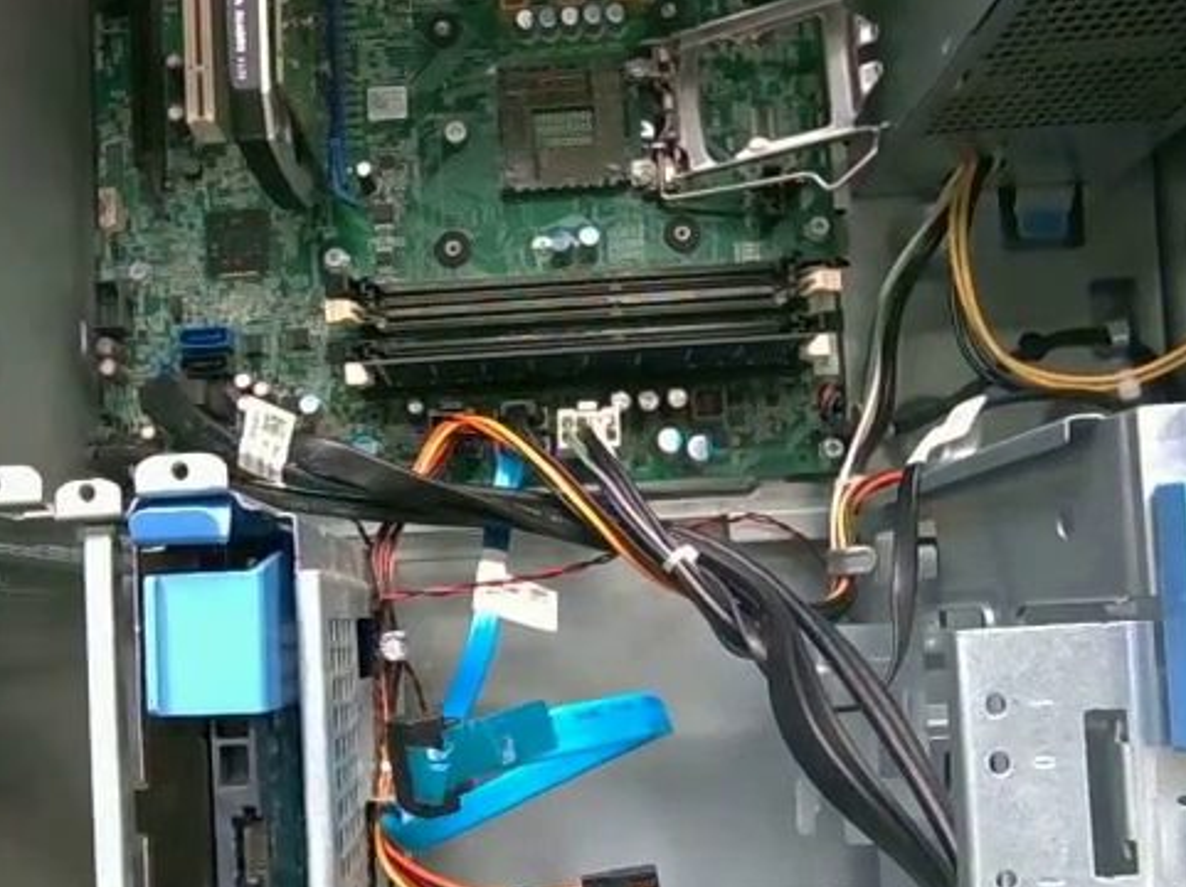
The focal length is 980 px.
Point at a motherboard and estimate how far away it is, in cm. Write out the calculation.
Location: (388, 213)
Edges: (99, 238), (842, 238)
Apparent size = 842 − 99 = 743 px
Real size ≈ 24.5 cm
Distance from the camera = focal length × real size / apparent size = 980 × 24.5 / 743 = 32.3 cm
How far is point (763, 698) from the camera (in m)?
0.33
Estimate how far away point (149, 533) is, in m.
0.17
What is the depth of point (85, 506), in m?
0.18
